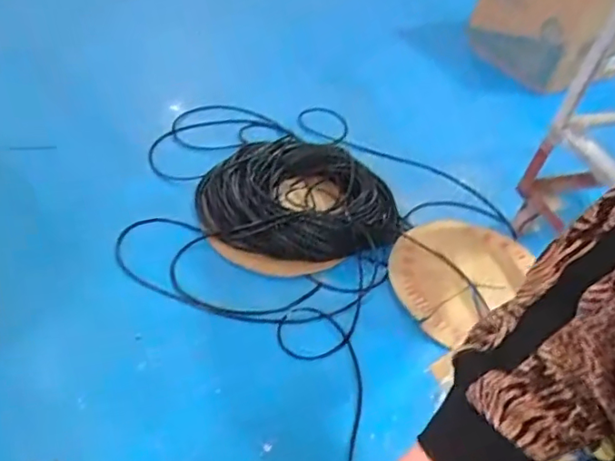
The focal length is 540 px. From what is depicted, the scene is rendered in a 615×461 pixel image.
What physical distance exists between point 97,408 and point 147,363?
14.4 cm

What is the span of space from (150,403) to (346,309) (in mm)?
536

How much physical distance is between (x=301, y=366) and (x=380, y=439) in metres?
0.24

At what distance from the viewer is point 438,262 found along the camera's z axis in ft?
5.06

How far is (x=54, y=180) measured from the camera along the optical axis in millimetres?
1632

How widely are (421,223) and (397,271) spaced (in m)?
0.21

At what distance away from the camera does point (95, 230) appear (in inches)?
56.75

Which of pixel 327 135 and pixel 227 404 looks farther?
pixel 327 135

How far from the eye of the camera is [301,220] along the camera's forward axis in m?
1.46

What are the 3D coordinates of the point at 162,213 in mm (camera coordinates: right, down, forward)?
(-410, -48, 1490)

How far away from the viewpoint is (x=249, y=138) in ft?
6.19

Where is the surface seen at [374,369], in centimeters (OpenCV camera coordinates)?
(15.8, 33.1, 129.2)

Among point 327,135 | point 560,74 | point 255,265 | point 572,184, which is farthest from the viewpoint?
point 560,74

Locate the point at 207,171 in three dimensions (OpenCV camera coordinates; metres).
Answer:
(-0.319, -0.190, 1.695)

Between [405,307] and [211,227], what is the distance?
1.856 ft

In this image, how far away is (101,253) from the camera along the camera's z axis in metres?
1.45

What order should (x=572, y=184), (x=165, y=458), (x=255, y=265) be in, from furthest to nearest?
(x=572, y=184), (x=255, y=265), (x=165, y=458)

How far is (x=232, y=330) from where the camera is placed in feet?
4.31

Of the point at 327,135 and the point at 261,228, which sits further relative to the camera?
the point at 327,135

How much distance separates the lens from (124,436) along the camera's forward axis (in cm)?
111.6

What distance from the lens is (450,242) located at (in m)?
1.60

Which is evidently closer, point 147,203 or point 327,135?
point 147,203

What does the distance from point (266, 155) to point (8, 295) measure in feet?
2.77
